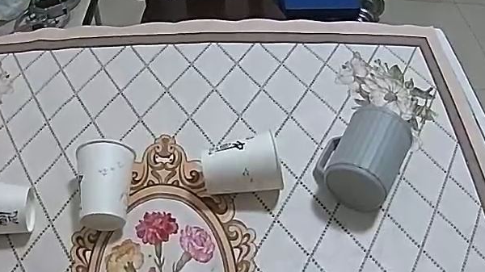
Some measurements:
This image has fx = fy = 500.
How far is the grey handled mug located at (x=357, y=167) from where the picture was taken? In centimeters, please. 54.9 centimeters
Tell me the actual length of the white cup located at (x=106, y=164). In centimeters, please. 10.5 centimeters
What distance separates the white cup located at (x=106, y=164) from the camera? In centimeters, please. 53.5 centimeters
